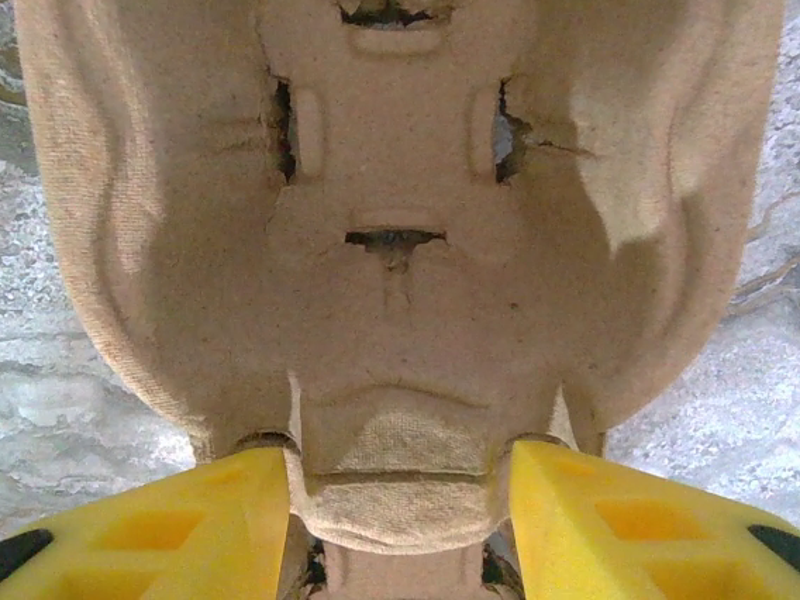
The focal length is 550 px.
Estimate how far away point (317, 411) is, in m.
0.086
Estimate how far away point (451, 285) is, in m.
0.103
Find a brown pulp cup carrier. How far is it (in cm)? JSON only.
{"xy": [393, 207], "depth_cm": 11.2}
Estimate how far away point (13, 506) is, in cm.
16.0
